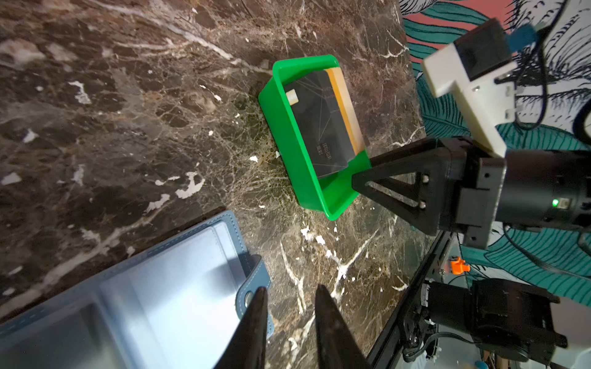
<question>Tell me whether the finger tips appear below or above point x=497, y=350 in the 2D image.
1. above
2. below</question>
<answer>1.</answer>
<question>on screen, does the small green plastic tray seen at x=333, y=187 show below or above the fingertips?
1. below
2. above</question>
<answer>2.</answer>
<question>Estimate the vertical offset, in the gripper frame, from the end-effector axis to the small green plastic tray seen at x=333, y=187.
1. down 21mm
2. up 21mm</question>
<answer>1.</answer>
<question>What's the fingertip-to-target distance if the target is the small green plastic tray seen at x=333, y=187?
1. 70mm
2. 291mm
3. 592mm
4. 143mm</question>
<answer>4.</answer>
